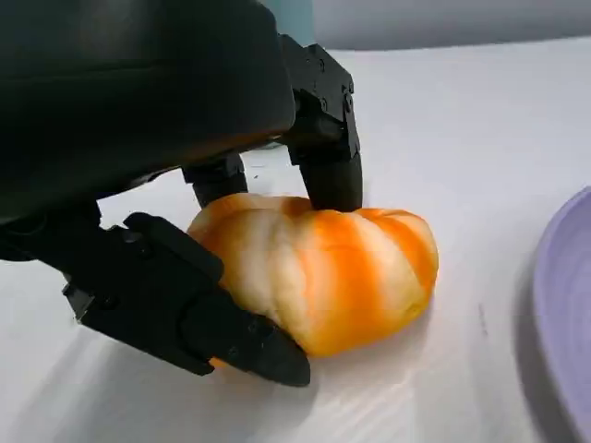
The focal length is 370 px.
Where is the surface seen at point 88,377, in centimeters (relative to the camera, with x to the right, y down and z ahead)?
(-9.4, 6.9, 16.0)

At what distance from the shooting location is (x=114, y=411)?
0.483 feet

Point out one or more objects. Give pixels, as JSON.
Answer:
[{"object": "bread", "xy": [319, 268]}]

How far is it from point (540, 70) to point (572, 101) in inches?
2.04

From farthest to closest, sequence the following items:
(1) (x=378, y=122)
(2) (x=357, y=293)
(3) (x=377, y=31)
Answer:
(3) (x=377, y=31) > (1) (x=378, y=122) > (2) (x=357, y=293)

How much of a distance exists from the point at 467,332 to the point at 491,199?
82 millimetres

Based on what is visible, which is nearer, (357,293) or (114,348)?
(357,293)

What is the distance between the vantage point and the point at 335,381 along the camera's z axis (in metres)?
0.141

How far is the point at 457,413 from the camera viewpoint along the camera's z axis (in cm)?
12.4

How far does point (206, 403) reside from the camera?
144mm

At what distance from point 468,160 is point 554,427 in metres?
0.147

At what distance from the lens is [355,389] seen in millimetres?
137

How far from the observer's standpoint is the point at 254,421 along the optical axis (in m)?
0.135

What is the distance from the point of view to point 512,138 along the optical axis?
8.90 inches

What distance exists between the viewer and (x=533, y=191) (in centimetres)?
19.1

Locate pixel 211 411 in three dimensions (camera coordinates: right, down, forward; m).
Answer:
(-0.035, 0.074, 0.141)

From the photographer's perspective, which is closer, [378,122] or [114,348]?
[114,348]

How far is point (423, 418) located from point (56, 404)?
150 millimetres
